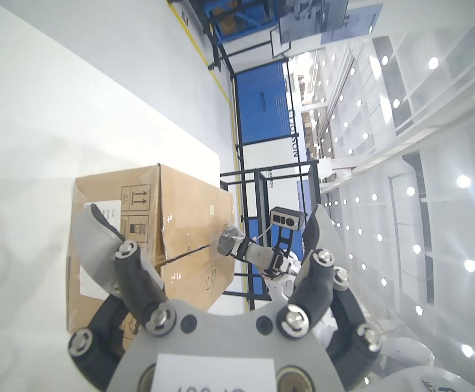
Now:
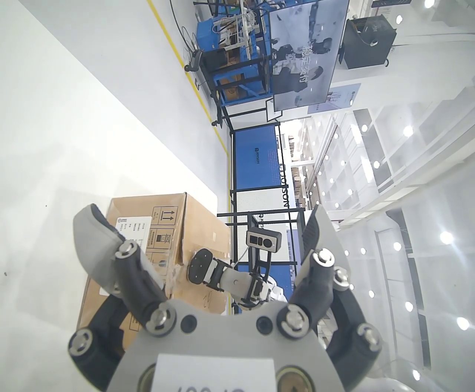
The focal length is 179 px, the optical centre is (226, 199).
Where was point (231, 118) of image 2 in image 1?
[231, 59]
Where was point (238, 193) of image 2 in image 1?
[244, 148]
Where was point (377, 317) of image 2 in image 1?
[384, 259]
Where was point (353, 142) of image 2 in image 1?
[371, 78]
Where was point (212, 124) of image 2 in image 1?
[208, 68]
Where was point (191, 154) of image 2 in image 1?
[187, 107]
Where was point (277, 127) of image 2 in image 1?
[284, 64]
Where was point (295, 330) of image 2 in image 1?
on the gripper
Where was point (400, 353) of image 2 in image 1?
[404, 291]
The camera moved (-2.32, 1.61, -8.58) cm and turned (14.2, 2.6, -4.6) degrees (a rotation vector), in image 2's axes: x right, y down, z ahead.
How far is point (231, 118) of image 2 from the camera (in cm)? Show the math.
Same point in image 1: (231, 59)
Lens distortion: too large to triangulate
Depth ≈ 365.6 cm
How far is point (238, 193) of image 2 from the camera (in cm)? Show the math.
Same point in image 1: (244, 148)
Lens distortion: small
With the camera's turn undone = (244, 148) rotated by (-14.2, -2.6, 4.6) degrees = (237, 195)
Disparity in y = 195 - 193 = 2 px, too small to triangulate
Depth ≈ 350.2 cm
